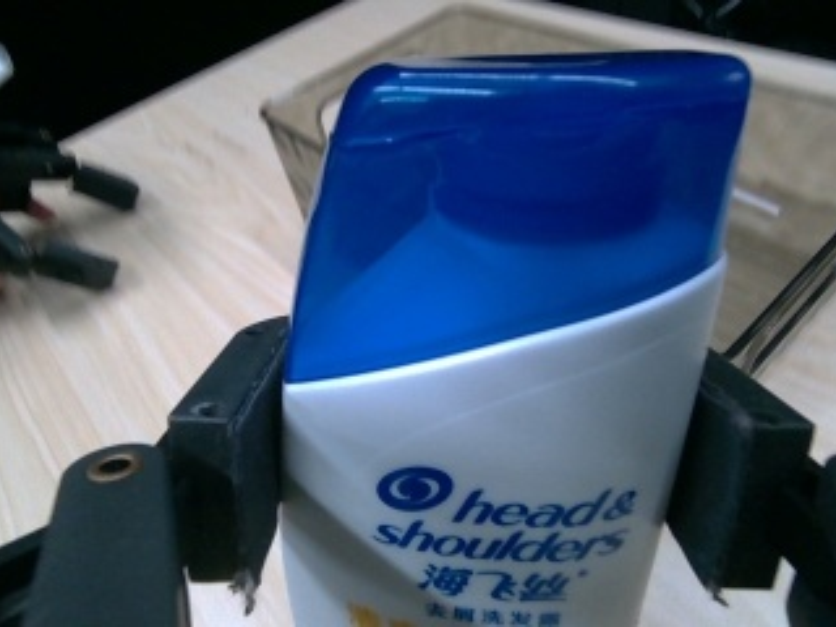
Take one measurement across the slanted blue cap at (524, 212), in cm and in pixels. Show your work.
Real span ≈ 4.8 cm
Edges: (310, 223), (727, 203)
Span in pixels = √((727 − 310)² + (223 − 203)²) = 417 px
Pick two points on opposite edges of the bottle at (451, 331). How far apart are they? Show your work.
Real span ≈ 5.2 cm
Edges: (292, 309), (701, 366)
Span in pixels = √((701 − 292)² + (366 − 309)²) = 413 px
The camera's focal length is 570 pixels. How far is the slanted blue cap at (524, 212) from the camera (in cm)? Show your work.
Distance = focal length × real span ÷ span in pixels = 570 × 4.8 ÷ 417 = 6.6 cm
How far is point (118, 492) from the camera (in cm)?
6.0
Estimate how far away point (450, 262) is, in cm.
6.6
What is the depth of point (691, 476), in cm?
7.9
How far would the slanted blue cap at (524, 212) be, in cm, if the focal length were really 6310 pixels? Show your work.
Distance = focal length × real span ÷ span in pixels = 6310 × 4.8 ÷ 417 = 72.6 cm
